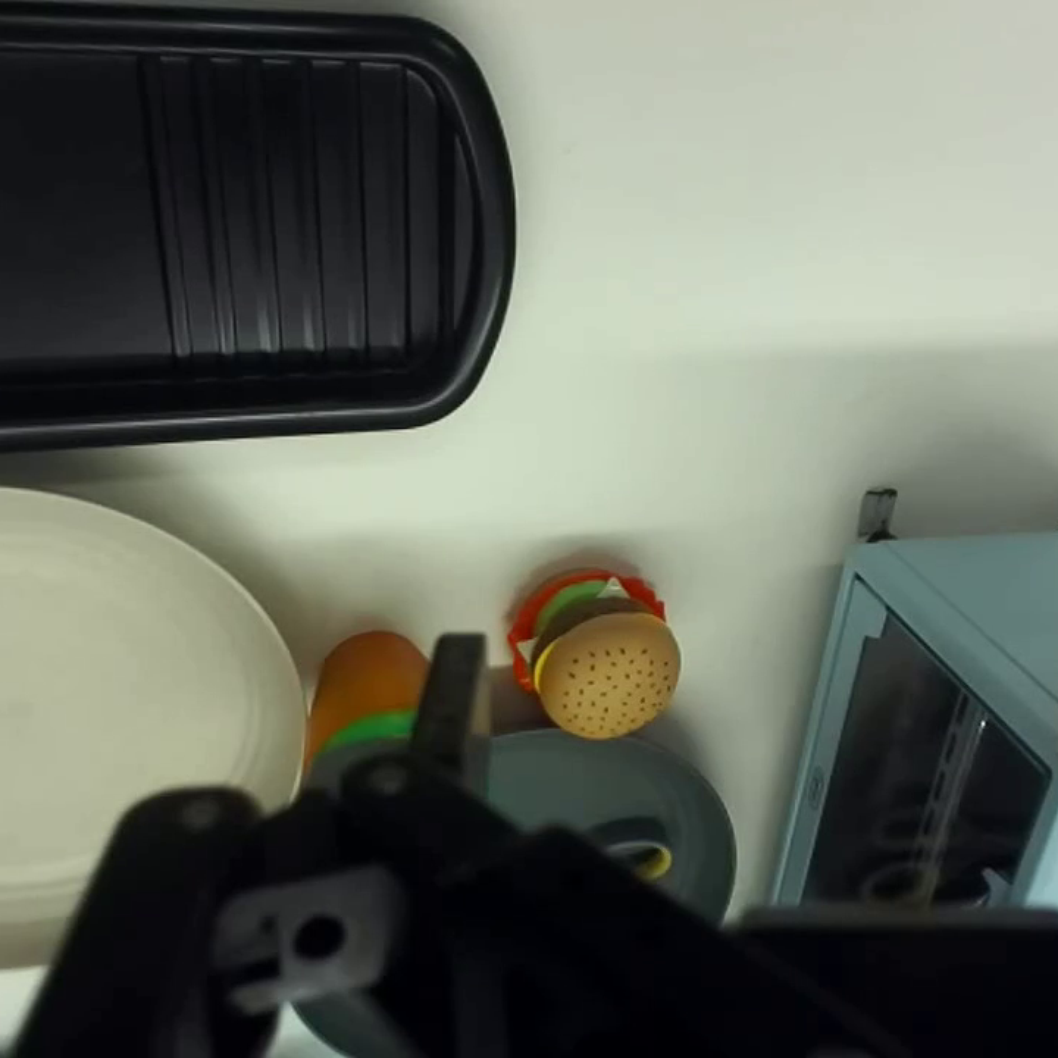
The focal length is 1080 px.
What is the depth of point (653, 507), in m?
0.520
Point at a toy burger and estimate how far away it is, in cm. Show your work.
Pixel: (589, 634)
Opposite edges: (564, 573), (624, 734)
Apparent size = √((624 − 564)² + (734 − 573)²) = 172 px
Real size ≈ 8.0 cm
Distance from the camera = focal length × real size / apparent size = 1080 × 8.0 / 172 = 50.2 cm
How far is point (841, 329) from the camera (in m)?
0.501
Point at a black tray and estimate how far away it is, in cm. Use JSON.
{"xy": [131, 225], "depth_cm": 40.1}
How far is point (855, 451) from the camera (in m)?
0.535
